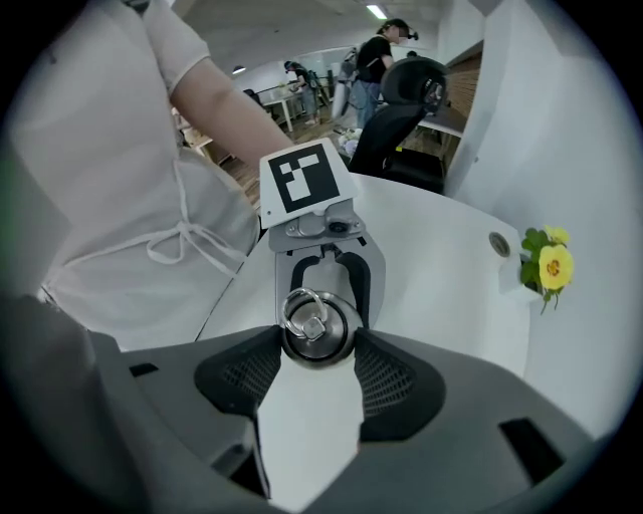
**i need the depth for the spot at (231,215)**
About 26.9 cm from the camera.

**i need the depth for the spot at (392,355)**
About 5.5 cm from the camera.

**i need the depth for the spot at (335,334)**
About 8.5 cm from the camera.

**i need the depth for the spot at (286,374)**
About 19.4 cm from the camera.

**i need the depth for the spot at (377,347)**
About 6.6 cm from the camera.

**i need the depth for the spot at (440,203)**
About 30.3 cm from the camera.

